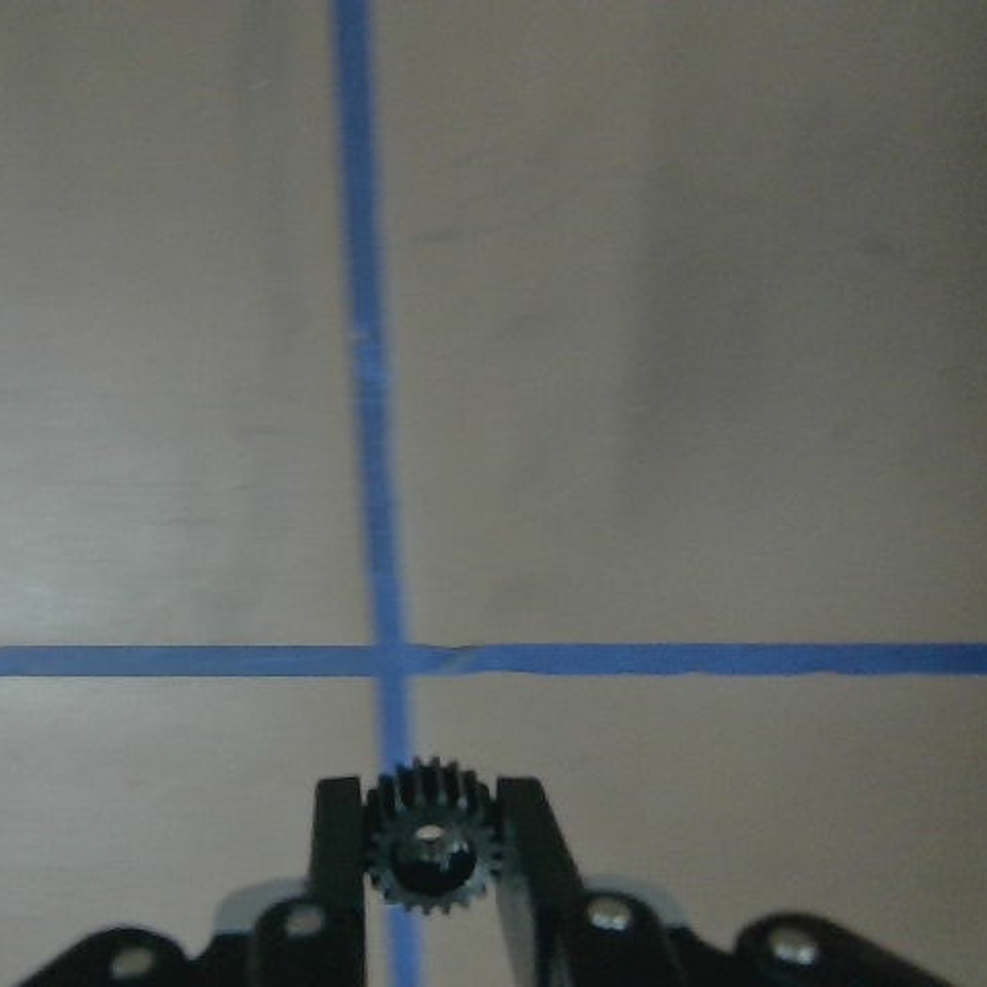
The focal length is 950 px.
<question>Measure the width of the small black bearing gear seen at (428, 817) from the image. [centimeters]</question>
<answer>Close to 1.9 centimeters.</answer>
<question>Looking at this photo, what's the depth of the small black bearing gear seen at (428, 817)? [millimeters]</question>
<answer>It's about 140 millimeters away.</answer>
